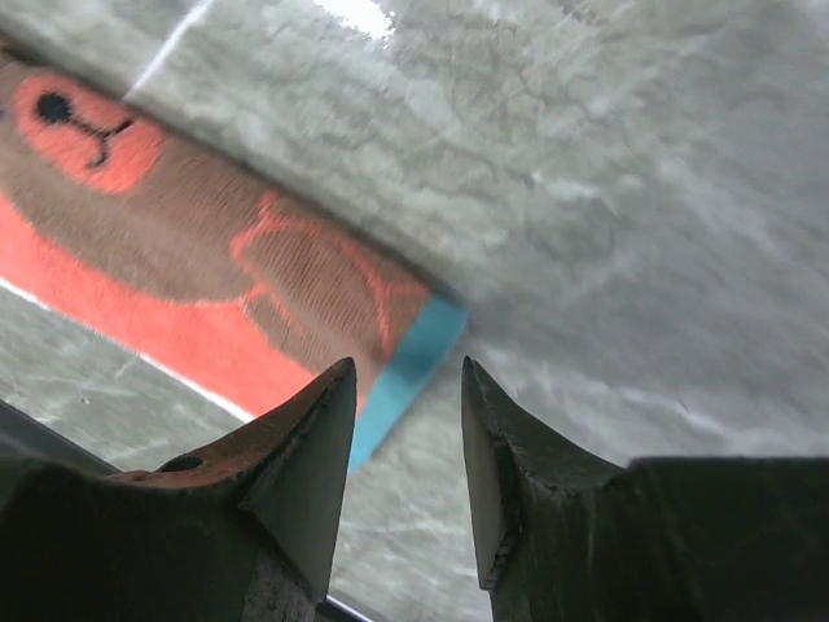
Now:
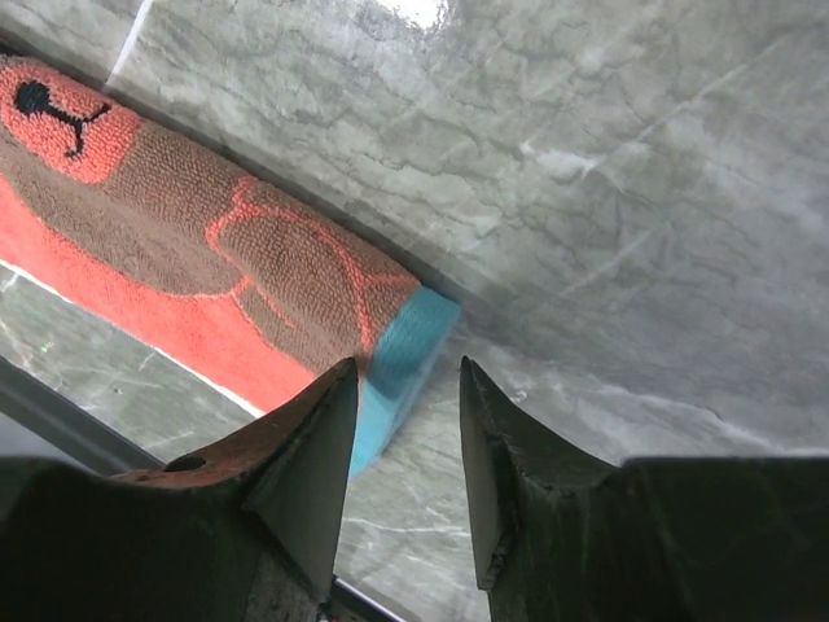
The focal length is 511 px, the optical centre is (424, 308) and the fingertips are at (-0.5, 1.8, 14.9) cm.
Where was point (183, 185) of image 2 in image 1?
[209, 199]
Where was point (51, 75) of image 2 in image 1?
[71, 88]
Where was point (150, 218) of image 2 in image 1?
[169, 229]
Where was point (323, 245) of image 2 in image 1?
[345, 258]
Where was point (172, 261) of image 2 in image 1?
[177, 269]
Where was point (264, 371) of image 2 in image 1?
[262, 375]
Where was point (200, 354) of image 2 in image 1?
[192, 360]
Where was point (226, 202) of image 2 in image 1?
[252, 217]
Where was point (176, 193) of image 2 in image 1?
[202, 207]
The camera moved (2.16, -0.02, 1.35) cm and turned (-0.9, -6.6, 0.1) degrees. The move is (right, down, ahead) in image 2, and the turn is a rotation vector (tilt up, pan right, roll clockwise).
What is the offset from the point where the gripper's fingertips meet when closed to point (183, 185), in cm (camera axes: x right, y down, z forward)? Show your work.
Same point in image 1: (209, 199)
Lens distortion: small
Corrected for the turn = (209, 199) rotated by (0.9, 6.6, -0.1) degrees = (275, 195)
Parallax in x = 275 − 183 = 92 px
Pixels from centre = 275 − 424 = -149 px
Depth = (focal length × move right − pixels from centre × move ahead) / parallax = (511 × 2.16 − (-149) × 1.35) / 92 = (1103.76 − (-201.15)) / 92 = 1304.91 / 92 = 14.2 cm
Right of the camera = (x − centre x) × depth / focal length = (183 − 424) × 14.2 / 511 = -6.7 cm
Down from the camera = (y − centre y) × depth / focal length = (185 − 308) × 14.2 / 511 = -3.4 cm
Offset = (right, down, depth) − fingertips = (-6.7, -3.4, 14.2) − (-0.5, 1.8, 14.9) = (-6.2, -5.2, -0.7) cm
Would closing now pinch that exact spot? no
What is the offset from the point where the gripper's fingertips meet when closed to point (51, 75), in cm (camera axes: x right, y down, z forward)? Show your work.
Same point in image 1: (71, 88)
Lens distortion: small
Corrected for the turn = (71, 88) rotated by (0.9, 6.6, -0.1) degrees = (150, 94)
Parallax in x = 150 − 51 = 99 px
Pixels from centre = 150 − 424 = -274 px
Depth = (focal length × move right − pixels from centre × move ahead) / parallax = (511 × 2.16 − (-274) × 1.35) / 99 = (1103.76 − (-369.9)) / 99 = 1473.66 / 99 = 14.9 cm
Right of the camera ≈ -11.1 cm
Down from the camera ≈ -6.8 cm
Offset = (right, down, depth) − fingertips = (-11.1, -6.8, 14.9) − (-0.5, 1.8, 14.9) = (-10.6, -8.6, 0.0) cm
Would closing now pinch that exact spot? no
